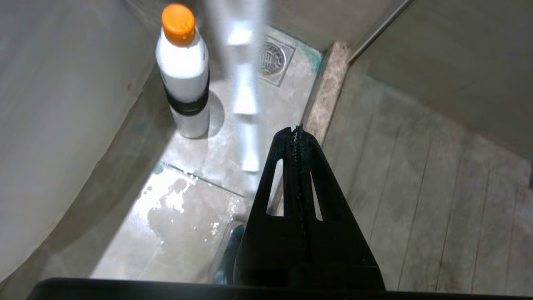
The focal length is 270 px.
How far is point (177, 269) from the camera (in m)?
0.446
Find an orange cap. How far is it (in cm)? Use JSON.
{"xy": [176, 17], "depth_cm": 25.7}
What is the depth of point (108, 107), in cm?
44.9
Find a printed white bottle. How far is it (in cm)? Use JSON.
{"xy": [182, 53], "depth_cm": 28.1}
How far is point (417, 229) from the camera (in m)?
0.540
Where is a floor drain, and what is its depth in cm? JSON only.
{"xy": [272, 55], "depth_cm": 58.7}
